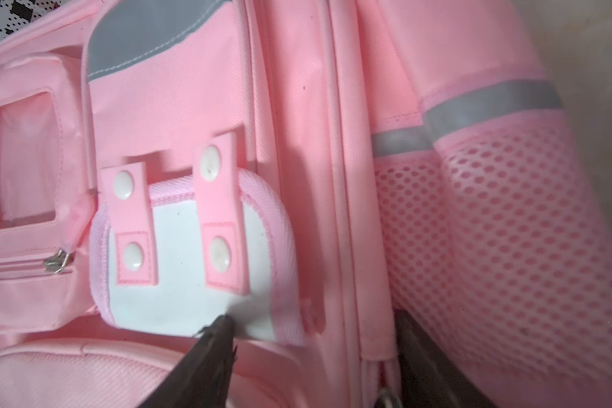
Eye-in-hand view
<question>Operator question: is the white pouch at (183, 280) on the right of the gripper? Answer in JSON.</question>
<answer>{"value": false}</answer>
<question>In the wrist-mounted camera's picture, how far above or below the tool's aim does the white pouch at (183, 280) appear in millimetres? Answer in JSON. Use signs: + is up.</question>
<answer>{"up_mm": 9}</answer>
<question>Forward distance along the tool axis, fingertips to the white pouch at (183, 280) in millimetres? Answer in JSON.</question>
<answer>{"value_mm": 17}</answer>
